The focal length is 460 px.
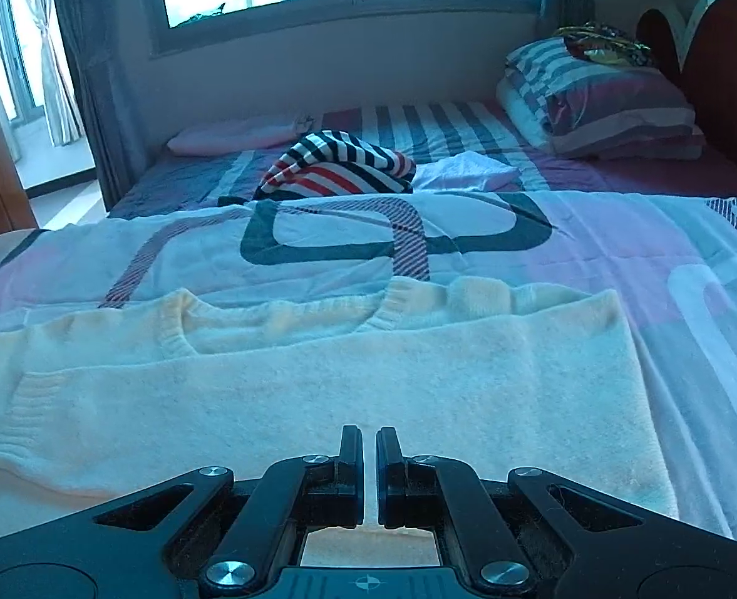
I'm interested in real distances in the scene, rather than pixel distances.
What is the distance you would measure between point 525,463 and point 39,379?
0.298 meters

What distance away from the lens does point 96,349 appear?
0.915 ft

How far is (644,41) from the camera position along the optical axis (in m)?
1.416

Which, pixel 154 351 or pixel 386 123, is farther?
pixel 386 123

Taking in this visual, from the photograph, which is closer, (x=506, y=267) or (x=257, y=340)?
(x=257, y=340)

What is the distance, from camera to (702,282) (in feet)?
0.928

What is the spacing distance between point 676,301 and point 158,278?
1.282 feet

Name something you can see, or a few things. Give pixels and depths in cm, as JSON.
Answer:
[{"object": "ribbed cuff", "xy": [24, 413], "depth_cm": 23.0}, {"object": "striped garment", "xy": [337, 168], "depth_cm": 83.6}, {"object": "pink pillow", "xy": [231, 137], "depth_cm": 154.2}, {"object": "white cloth", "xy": [469, 171], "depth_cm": 103.7}, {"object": "cream knitted sweater", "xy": [369, 381], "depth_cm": 23.9}]

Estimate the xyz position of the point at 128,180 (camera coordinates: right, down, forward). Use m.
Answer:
(-1.017, -0.518, 1.759)

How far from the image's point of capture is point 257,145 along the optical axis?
1.512 meters

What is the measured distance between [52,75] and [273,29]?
2613 millimetres

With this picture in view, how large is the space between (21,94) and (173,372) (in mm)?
4387

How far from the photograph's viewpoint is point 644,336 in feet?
0.812

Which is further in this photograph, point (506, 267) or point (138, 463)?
point (506, 267)

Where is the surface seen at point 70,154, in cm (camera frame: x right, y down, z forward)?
(-241.0, -121.3, 311.7)

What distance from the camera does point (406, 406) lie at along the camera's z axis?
223 mm

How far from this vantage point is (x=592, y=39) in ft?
3.937

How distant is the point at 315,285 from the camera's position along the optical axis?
12.70 inches
